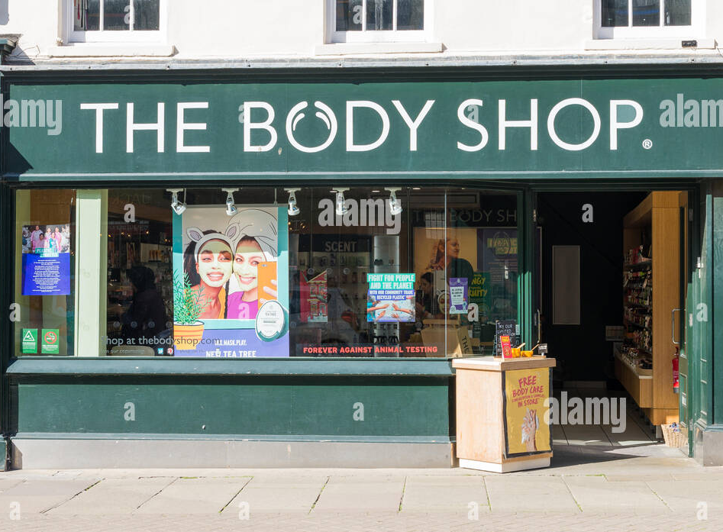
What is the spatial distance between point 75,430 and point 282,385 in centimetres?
225

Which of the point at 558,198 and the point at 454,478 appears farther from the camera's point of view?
the point at 558,198

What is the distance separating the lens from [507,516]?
311 inches

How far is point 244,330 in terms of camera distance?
33.6 feet

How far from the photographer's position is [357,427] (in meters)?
10.0

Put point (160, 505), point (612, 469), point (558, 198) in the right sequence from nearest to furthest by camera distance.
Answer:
point (160, 505)
point (612, 469)
point (558, 198)

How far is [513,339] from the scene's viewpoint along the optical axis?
10.2 m

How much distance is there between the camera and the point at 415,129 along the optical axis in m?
9.91

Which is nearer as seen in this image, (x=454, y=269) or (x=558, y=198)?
(x=454, y=269)

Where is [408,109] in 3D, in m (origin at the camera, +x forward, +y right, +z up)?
(9.91, 0.48, 1.63)

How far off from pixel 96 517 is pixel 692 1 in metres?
7.82

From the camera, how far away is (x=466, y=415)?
32.2 ft

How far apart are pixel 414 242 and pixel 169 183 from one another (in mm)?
2683

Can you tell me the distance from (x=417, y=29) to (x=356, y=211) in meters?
2.09

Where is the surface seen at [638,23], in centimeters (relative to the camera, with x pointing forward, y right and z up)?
(1018, 297, 260)

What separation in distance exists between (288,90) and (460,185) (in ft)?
6.80

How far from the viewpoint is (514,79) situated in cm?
985

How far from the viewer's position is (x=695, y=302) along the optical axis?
1020cm

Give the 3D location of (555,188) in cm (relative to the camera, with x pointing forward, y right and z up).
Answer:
(1016, 207, 82)

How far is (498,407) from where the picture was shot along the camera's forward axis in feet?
31.4

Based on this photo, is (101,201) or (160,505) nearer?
(160,505)

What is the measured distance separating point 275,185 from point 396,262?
1531mm

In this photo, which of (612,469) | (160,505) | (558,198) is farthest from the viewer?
(558,198)
